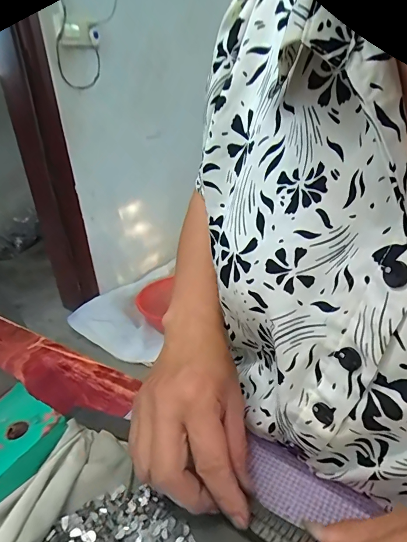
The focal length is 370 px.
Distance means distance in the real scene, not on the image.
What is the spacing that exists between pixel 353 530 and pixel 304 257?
151mm

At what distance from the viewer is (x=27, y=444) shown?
0.805ft

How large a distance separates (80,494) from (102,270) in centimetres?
157.1

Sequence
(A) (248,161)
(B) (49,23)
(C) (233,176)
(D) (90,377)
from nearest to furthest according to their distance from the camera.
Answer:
(A) (248,161)
(C) (233,176)
(D) (90,377)
(B) (49,23)

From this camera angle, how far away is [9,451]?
0.786 ft

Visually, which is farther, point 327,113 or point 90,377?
point 90,377

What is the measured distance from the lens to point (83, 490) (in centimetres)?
25.4

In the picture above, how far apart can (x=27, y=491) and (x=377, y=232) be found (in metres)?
0.257

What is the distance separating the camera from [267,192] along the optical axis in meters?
0.230

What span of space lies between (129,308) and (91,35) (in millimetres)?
1060

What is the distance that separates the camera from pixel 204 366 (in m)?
0.244

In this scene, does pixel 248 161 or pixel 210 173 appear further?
pixel 210 173

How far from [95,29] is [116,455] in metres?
1.483

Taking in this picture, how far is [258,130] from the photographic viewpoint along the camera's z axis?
0.781 feet

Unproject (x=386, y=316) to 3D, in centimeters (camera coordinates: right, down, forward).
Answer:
(8.4, 2.1, 17.1)

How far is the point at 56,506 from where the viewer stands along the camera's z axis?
24.0 cm

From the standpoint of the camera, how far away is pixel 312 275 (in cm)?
20.6

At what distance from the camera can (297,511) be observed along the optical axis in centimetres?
24.5

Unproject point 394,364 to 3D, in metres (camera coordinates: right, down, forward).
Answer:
(0.088, 0.043, 0.172)

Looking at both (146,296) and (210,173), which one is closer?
(210,173)

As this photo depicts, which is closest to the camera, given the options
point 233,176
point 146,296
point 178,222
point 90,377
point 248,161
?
point 248,161

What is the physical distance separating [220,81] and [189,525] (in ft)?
0.976

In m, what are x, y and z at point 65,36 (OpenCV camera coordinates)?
(-0.470, -0.799, 1.270)
